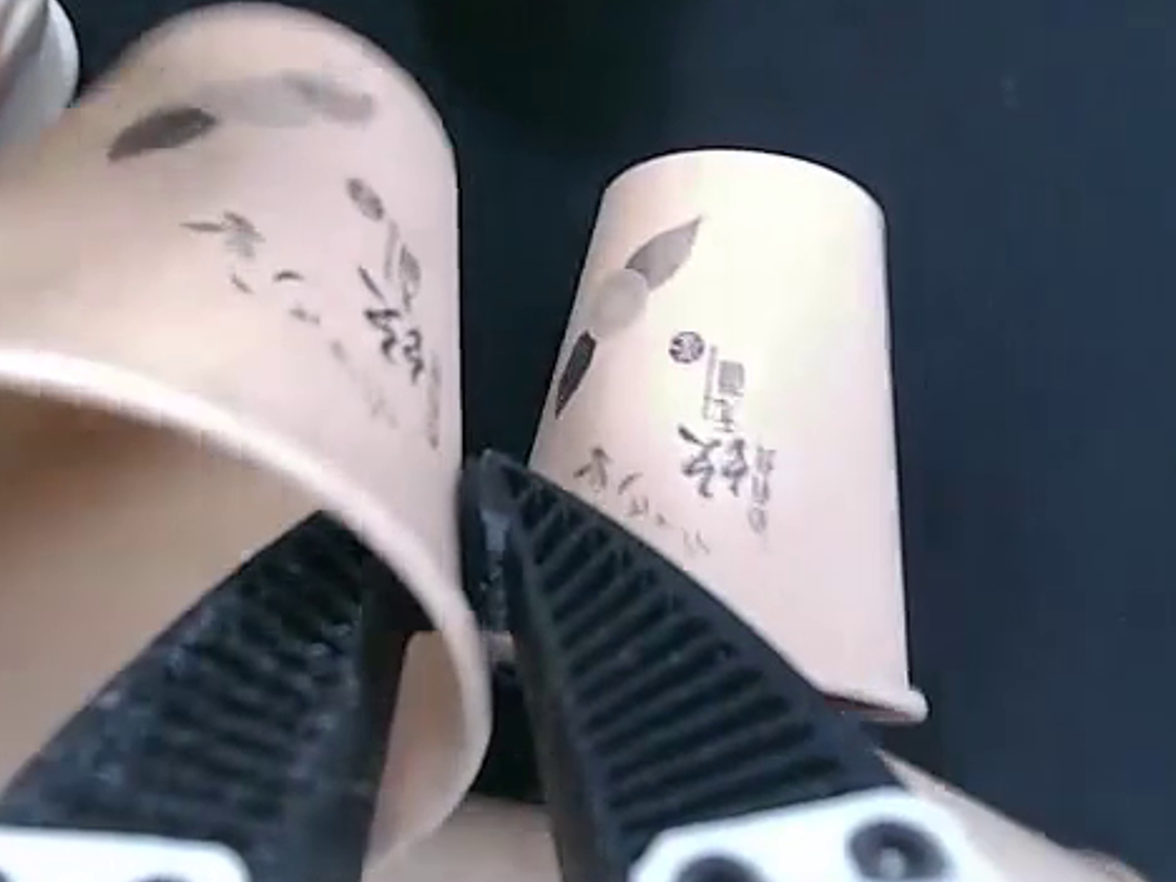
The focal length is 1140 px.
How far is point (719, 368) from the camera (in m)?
0.176
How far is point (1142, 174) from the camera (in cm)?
29.1
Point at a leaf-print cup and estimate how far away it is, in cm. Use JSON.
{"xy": [717, 413], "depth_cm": 17.3}
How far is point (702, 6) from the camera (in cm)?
25.0
